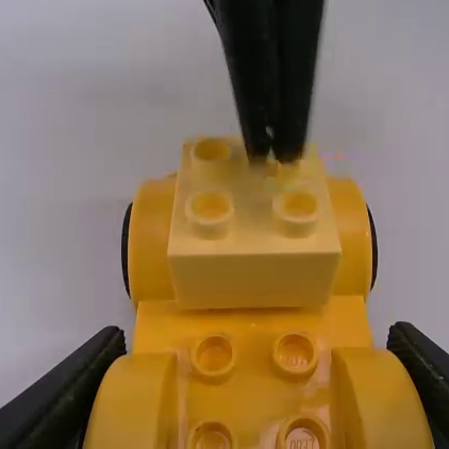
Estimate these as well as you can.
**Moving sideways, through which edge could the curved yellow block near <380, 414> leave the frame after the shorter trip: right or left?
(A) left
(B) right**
(B)

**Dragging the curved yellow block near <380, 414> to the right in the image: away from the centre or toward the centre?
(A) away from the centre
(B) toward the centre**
(A)

